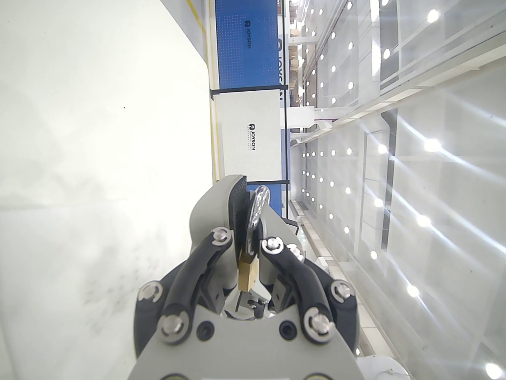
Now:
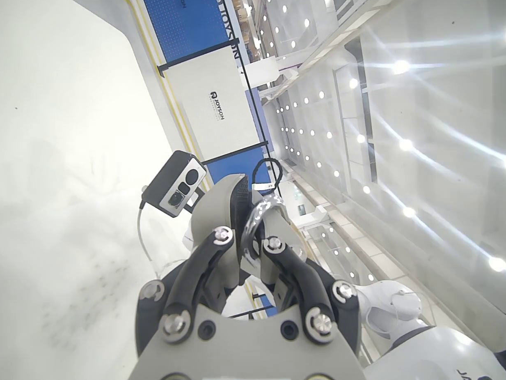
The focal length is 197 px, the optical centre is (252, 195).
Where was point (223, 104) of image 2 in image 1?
[258, 136]
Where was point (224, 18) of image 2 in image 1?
[279, 63]
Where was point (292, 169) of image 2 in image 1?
[303, 213]
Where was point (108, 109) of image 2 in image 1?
[179, 123]
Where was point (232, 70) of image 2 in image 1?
[274, 109]
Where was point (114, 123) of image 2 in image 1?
[180, 135]
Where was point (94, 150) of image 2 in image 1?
[160, 154]
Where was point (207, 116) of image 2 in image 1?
[240, 143]
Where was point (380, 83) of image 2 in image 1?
[409, 155]
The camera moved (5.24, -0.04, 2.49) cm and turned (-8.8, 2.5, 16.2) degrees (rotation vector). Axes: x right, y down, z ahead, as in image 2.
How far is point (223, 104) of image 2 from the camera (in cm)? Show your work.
Match in image 1: (258, 136)
Lens distortion: small
Corrected for the turn = (258, 136) rotated by (8.8, -2.5, -16.2) degrees = (227, 103)
Parallax in x = 227 - 223 = 4 px, too small to triangulate
Depth ~ 263.1 cm
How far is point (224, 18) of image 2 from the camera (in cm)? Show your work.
Match in image 1: (279, 63)
Lens distortion: too large to triangulate
Depth ~ 229.9 cm
